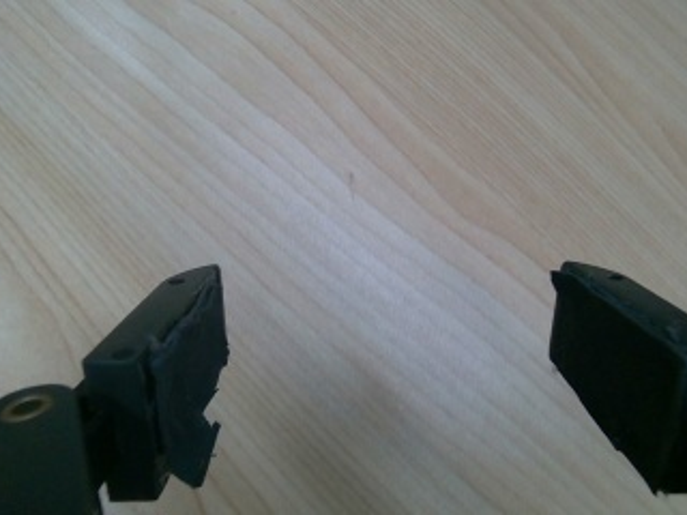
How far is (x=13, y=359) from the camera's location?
0.12 m

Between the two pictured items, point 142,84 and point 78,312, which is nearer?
point 78,312

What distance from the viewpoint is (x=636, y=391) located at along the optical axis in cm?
7.1

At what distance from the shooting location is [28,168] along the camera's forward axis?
0.13 meters

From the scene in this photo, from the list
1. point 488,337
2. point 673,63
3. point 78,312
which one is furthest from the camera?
point 673,63

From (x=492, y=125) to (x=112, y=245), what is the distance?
0.464ft

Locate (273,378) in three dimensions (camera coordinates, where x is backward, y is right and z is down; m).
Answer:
(-0.131, -0.019, 0.034)

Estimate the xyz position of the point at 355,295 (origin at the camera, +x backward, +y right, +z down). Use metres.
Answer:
(-0.145, 0.004, 0.012)

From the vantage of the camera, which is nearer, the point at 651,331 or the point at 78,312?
the point at 651,331

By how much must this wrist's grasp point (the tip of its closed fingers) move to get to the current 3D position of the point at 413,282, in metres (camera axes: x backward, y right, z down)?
(-0.038, 0.012, 0.002)

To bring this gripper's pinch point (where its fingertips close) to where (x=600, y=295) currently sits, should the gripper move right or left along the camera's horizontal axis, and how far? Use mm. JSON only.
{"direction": "right", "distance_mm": 34}

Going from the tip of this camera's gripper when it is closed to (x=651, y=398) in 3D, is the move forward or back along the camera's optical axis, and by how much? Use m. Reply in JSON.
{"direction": "back", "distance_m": 0.044}

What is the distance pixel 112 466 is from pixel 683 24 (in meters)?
0.31

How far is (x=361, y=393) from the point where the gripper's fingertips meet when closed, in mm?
41

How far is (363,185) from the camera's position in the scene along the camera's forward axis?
0.519ft

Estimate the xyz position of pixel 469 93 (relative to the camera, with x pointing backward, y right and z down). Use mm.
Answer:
(-185, 50, -66)

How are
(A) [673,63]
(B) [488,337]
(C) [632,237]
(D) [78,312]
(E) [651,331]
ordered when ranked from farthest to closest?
1. (A) [673,63]
2. (C) [632,237]
3. (B) [488,337]
4. (D) [78,312]
5. (E) [651,331]

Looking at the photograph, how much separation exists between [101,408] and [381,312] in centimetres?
9.3

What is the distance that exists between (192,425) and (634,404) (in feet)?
0.23

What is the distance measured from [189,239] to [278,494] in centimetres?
7.5

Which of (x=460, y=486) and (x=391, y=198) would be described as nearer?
(x=460, y=486)

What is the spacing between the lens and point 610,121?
0.20m

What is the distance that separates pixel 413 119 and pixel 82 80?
0.11 metres

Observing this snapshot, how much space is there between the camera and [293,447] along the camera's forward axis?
0.13 meters

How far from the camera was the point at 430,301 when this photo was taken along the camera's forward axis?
15.0cm

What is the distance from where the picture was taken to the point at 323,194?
0.504 ft

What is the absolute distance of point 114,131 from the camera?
0.14 metres
